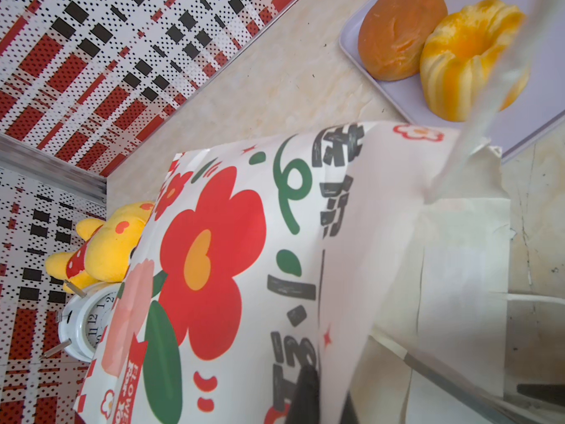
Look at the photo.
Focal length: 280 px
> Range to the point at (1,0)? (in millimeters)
431 millimeters
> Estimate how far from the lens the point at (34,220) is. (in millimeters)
536 millimeters
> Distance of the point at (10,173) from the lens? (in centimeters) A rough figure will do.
55 centimeters
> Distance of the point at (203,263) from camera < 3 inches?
Nope
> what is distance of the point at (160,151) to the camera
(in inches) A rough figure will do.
21 inches
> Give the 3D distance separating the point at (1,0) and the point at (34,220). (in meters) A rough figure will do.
0.30 meters
